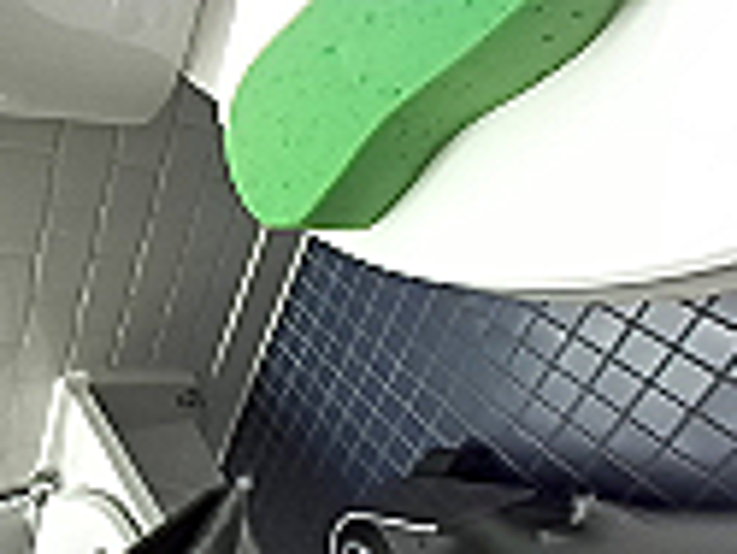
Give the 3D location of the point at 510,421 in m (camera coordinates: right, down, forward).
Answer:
(0.205, 0.213, 0.778)

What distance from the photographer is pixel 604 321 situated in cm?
69.0

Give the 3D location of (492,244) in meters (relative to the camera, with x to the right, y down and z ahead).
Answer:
(0.066, -0.017, 0.287)

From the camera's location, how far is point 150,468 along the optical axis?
37.90 inches

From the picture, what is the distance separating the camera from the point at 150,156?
0.770 meters

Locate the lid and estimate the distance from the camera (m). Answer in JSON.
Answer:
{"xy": [675, 162], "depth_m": 0.228}

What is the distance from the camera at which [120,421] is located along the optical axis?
0.971 m

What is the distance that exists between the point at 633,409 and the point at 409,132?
21.75 inches

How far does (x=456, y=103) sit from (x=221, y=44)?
383mm

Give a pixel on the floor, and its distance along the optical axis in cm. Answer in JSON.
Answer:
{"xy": [498, 386], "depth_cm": 79.3}

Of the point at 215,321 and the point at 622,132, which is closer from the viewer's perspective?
the point at 622,132

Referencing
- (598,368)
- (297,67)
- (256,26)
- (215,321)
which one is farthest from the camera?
(215,321)

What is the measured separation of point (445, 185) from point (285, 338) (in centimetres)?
86.1

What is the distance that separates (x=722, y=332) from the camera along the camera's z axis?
24.05 inches

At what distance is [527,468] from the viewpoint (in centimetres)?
75.8

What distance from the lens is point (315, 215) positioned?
0.294m

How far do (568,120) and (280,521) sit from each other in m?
1.107

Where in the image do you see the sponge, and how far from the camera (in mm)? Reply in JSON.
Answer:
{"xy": [409, 91], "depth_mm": 248}

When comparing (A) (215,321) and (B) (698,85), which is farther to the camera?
(A) (215,321)

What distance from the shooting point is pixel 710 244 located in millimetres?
219
